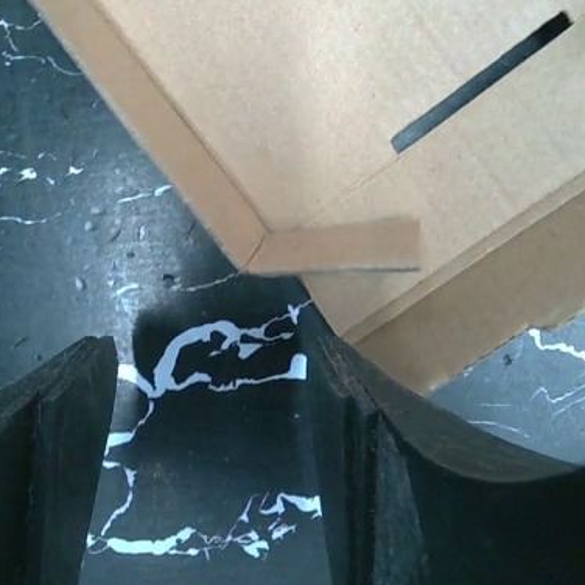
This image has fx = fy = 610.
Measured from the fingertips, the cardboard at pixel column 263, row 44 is 8 cm away.
